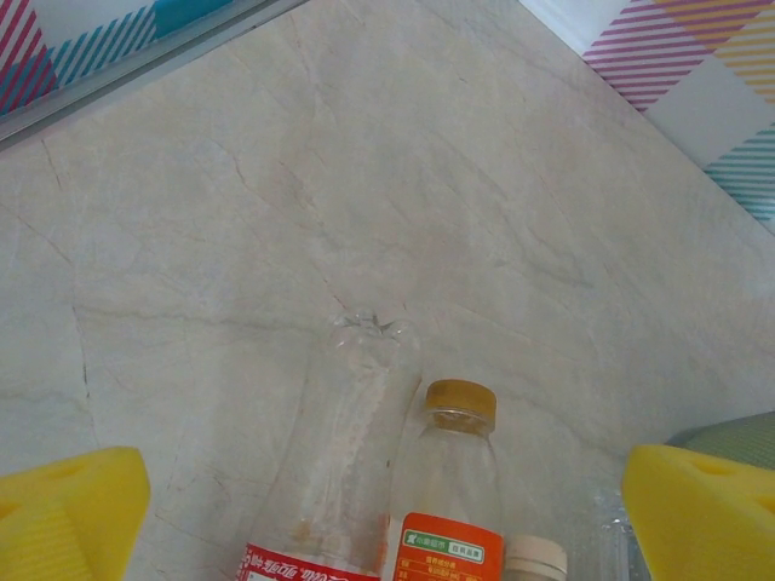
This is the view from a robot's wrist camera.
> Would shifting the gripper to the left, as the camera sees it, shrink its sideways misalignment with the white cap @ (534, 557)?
no
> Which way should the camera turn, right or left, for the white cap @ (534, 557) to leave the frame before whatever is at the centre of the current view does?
left
